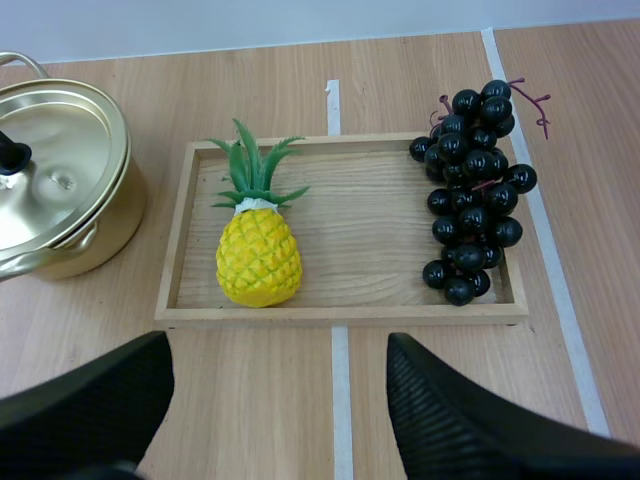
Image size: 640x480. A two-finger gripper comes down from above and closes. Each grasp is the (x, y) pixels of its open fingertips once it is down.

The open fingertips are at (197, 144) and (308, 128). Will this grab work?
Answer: No

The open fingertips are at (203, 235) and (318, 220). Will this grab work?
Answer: Yes

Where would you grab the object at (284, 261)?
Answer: [[216, 229], [305, 221]]

